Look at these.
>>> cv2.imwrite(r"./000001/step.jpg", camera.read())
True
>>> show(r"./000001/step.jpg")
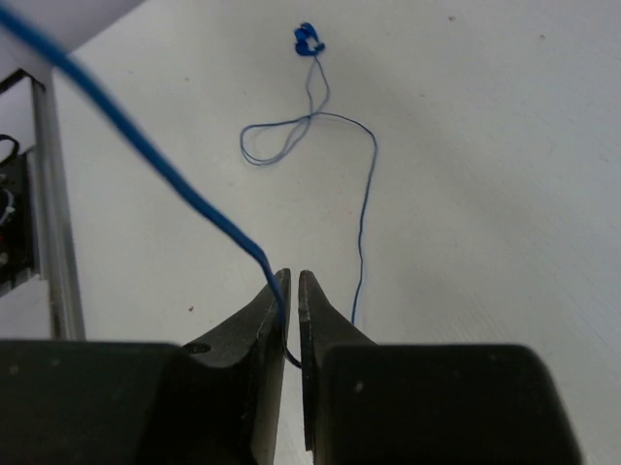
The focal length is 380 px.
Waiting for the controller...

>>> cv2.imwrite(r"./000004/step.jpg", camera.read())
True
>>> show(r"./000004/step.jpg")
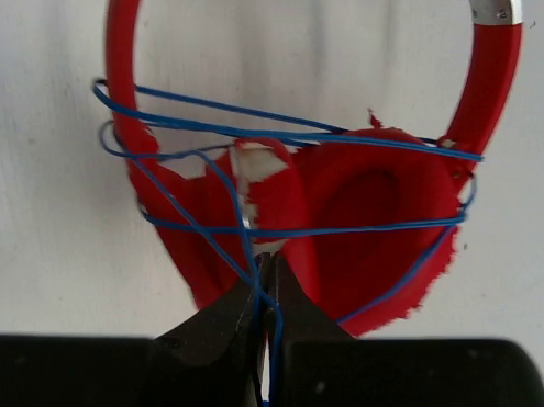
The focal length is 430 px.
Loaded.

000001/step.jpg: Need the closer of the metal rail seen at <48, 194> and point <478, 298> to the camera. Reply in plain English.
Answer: The closer one is point <478, 298>.
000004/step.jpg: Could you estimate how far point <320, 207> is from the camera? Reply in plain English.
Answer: Its depth is about 18.6cm.
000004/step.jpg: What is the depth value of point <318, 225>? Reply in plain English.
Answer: Approximately 18.5cm.
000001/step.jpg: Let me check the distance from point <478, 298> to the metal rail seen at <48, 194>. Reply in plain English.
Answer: 54.1cm
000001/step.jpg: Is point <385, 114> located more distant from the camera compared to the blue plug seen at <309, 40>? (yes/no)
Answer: no
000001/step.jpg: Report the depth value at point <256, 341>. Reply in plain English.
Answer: Close to 8.0cm.
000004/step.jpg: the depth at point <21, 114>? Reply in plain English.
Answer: I'd estimate 23.2cm.
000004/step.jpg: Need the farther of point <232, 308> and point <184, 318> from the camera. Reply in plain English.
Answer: Point <184, 318> is further away.
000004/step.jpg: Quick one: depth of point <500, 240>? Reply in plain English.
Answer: Approximately 42.3cm.
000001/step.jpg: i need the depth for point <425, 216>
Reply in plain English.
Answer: 31.5cm, roughly.
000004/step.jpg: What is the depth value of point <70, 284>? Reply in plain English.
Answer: The camera is 26.4cm from point <70, 284>.
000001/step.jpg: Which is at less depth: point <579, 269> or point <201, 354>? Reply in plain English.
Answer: Looks like point <201, 354>.
